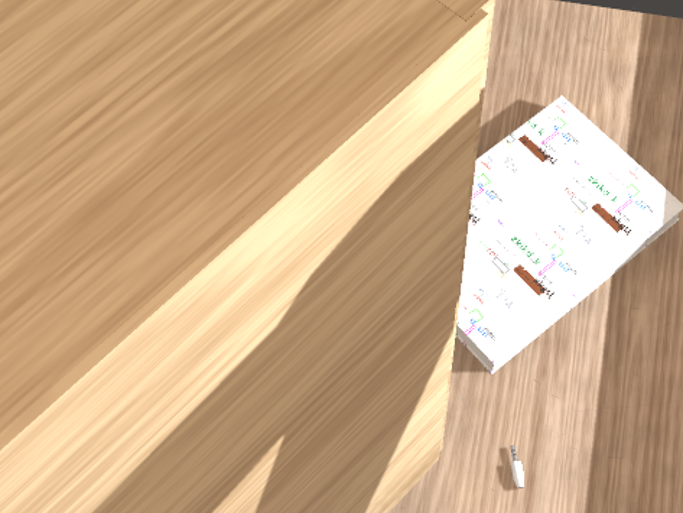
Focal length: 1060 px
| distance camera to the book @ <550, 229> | 916 millimeters |
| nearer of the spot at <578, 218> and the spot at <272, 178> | the spot at <272, 178> |
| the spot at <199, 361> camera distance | 367 millimeters |
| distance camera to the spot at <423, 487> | 847 millimeters |
